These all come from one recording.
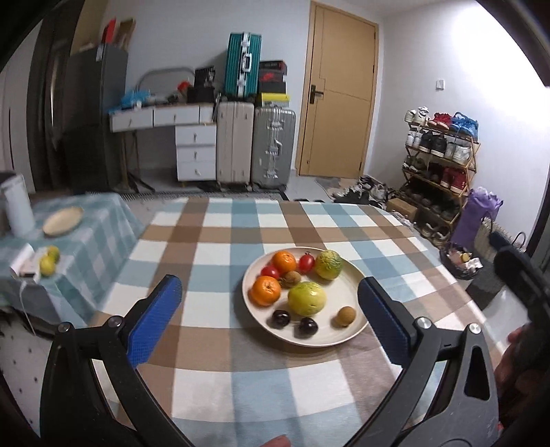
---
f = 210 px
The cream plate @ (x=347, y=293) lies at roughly 0.3 m from the camera.
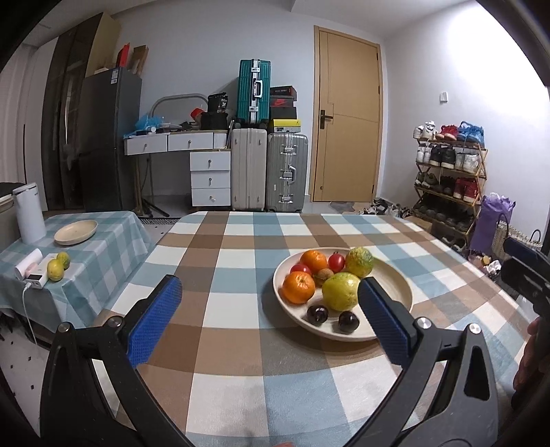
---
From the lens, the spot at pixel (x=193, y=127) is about 1.8 m away.
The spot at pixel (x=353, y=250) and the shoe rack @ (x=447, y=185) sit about 1.7 m from each other.
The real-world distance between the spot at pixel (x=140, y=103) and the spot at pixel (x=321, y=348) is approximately 2.6 m.
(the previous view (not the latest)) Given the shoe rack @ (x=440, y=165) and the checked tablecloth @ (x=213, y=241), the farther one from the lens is the shoe rack.
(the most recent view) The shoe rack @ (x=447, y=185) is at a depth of 1.3 m.
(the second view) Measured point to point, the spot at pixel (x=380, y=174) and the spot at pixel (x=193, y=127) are 2.4 m apart.
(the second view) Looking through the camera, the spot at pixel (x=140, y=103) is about 1.8 m away.
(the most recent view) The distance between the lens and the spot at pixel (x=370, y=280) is 0.1 m.
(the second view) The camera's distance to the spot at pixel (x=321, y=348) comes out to 0.2 m.
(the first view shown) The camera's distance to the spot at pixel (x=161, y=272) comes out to 0.3 m.
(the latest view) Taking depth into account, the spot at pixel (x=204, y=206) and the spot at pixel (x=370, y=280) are 1.9 m apart.
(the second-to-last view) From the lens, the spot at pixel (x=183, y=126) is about 1.6 m away.
